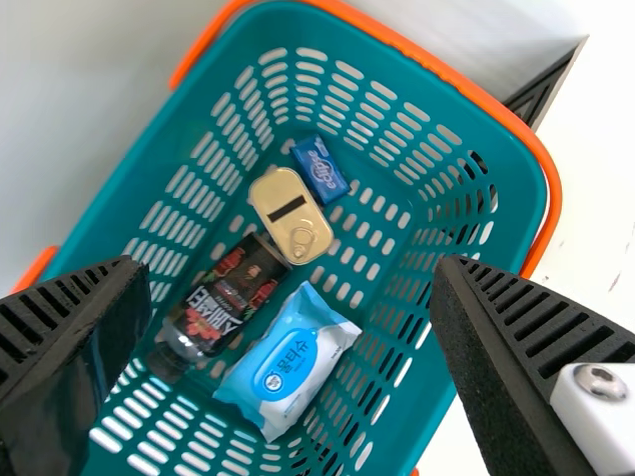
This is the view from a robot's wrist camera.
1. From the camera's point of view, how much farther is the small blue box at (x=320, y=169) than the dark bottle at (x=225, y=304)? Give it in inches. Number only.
2.6
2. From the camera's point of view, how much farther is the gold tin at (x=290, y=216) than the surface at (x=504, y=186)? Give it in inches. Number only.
3.7
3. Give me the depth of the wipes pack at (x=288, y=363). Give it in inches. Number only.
15.2
